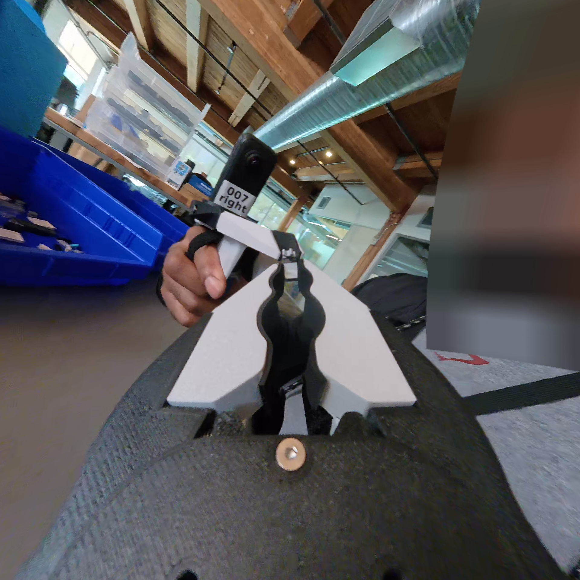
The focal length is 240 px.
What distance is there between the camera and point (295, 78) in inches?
124.53

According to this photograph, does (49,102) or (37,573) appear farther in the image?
(49,102)

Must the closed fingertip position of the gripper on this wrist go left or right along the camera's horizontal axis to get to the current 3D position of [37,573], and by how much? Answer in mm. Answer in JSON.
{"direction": "left", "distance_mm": 41}

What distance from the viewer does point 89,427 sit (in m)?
0.182

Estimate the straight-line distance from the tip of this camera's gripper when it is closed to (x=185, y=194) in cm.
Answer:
152.8

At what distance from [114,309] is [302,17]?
372.8 centimetres

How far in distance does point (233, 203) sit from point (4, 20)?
410mm

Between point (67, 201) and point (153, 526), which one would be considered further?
point (67, 201)

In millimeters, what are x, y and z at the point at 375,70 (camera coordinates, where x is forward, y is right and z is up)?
(1754, 617, 1584)

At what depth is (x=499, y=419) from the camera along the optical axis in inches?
6.93

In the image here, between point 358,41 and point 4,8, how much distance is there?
199.9 centimetres

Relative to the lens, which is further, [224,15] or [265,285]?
[224,15]

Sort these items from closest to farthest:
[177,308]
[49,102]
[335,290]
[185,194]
[335,290] < [177,308] < [49,102] < [185,194]

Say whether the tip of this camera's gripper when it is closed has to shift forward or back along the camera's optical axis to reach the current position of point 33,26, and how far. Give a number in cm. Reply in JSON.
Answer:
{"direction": "forward", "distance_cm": 22.1}

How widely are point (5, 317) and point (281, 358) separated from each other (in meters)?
0.294

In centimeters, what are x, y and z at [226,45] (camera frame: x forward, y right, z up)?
(426.5, -111.5, 429.1)

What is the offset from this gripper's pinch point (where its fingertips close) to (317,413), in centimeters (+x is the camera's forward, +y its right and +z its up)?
(8.7, 2.7, -13.7)

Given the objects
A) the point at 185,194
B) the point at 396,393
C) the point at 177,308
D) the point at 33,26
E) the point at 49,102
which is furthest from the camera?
the point at 185,194

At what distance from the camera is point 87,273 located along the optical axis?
295mm

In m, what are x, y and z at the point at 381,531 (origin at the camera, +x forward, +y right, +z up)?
(0.041, 0.015, -0.040)

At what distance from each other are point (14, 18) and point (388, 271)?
186.19 inches

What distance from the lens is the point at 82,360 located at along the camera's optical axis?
22.8 centimetres

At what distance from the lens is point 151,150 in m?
1.407

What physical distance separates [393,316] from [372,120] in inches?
173.13

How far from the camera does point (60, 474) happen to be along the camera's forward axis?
149 mm

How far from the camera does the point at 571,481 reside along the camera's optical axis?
141 mm

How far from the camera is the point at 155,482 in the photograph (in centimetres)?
4.6
